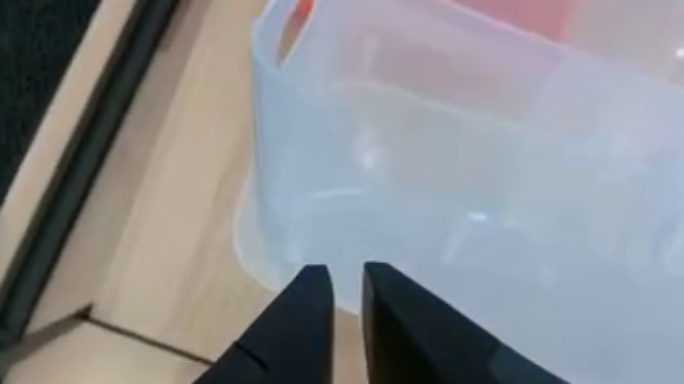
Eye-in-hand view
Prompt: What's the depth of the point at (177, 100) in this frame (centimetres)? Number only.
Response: 37.0

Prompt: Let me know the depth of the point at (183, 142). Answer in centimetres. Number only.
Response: 36.5

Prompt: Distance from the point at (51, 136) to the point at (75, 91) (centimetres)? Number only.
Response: 3.1

